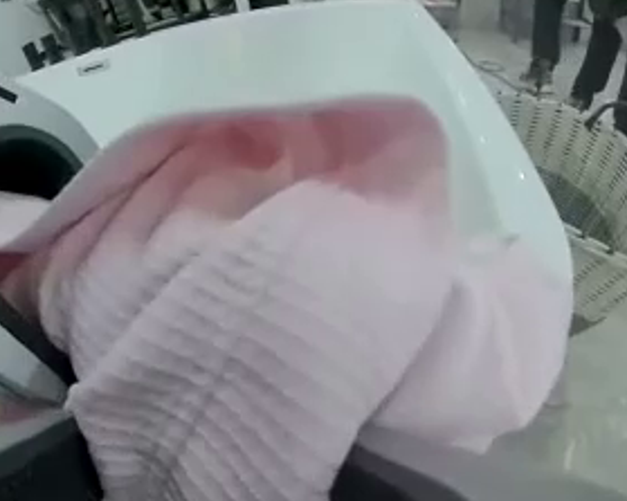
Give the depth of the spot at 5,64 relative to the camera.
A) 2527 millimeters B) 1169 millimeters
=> A) 2527 millimeters
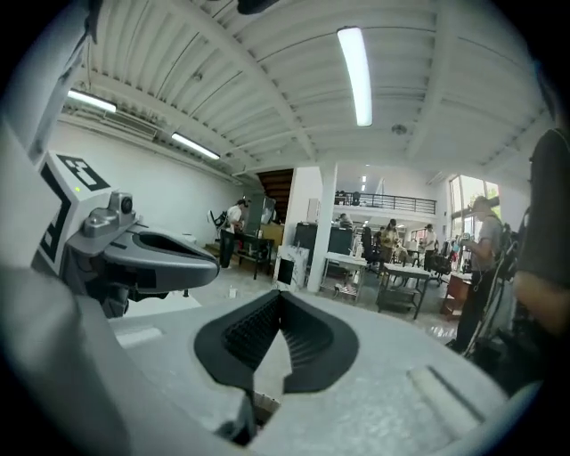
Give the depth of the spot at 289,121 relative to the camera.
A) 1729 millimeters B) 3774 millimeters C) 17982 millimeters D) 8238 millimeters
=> A) 1729 millimeters
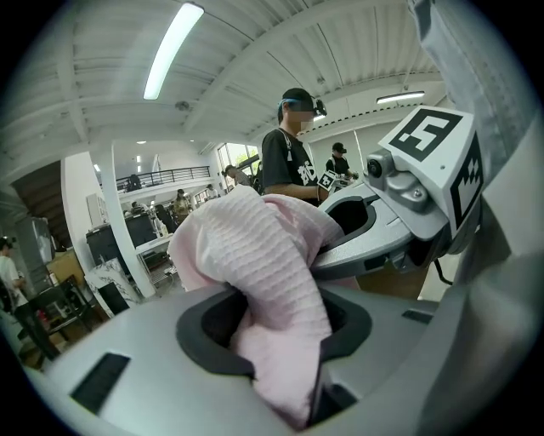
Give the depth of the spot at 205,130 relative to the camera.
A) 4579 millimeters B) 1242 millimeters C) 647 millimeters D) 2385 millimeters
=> D) 2385 millimeters
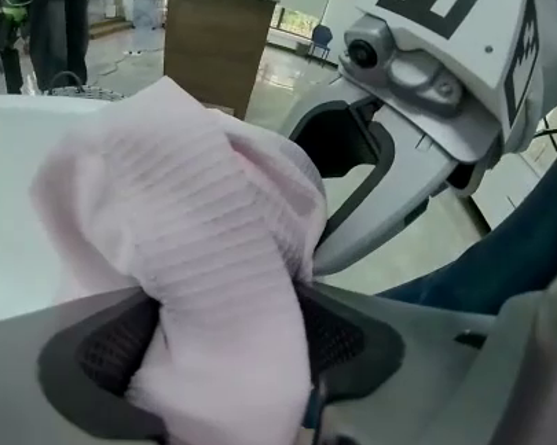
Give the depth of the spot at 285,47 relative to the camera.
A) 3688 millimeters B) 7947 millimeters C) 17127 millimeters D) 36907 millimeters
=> A) 3688 millimeters
